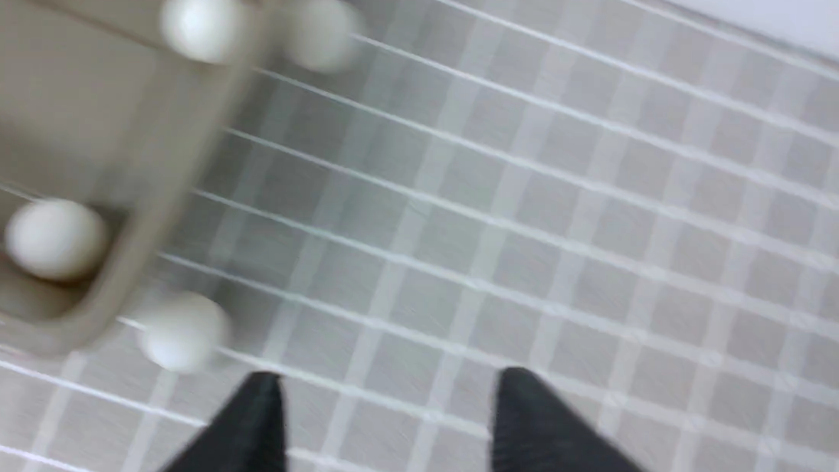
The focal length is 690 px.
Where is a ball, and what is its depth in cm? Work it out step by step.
Pixel: (57, 238)
Endpoints: (57, 199), (57, 280)
Size in pixels = 280 - 199 = 81 px
Physical size: about 4.1 cm
Depth = focal length * physical size / size in pixels = 690 * 4.1 / 81 = 34.9 cm
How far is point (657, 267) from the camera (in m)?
0.407
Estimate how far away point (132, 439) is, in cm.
36.7
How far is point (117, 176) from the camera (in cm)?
37.9
